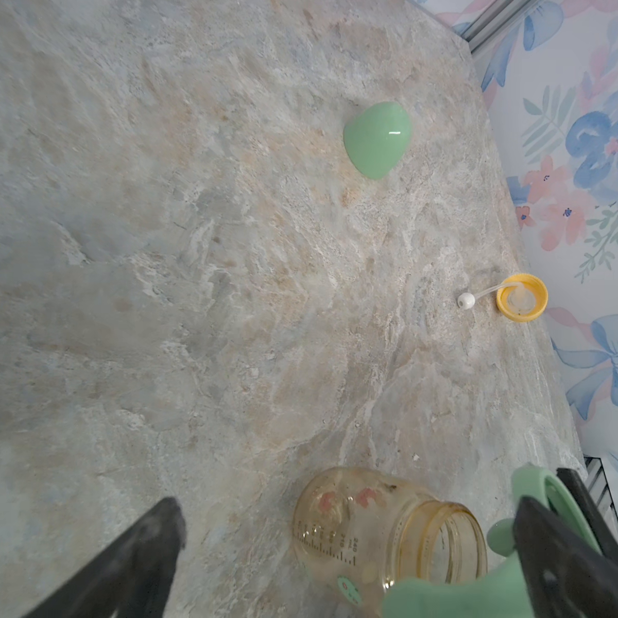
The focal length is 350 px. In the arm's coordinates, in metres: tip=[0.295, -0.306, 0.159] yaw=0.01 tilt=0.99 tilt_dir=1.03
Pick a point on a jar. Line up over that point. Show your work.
Jar: at (376, 533)
Going straight down, the gripper lands at: (196, 471)
Gap right in the image ≈ 0.067 m
Gap up in the image ≈ -0.026 m
Image right, in the arm's axes = (cos(yaw), sin(yaw)) = (cos(0.01), sin(0.01)) = (1.000, 0.010)
Image up, in the arm's axes = (-sin(yaw), cos(yaw)) = (-0.010, 1.000)
Move = gap right * image right + gap up * image up = 0.067 * (1.000, 0.010) + (-0.026) * (-0.010, 1.000) = (0.067, -0.025) m
New position = tip + move = (0.295, -0.306) + (0.067, -0.025) = (0.362, -0.331) m
Distance to move = sqrt(0.067^2 + (-0.025)^2) = 0.072 m
Lined up before moving (within 0.02 m)? 0.072 >= 0.02, so no
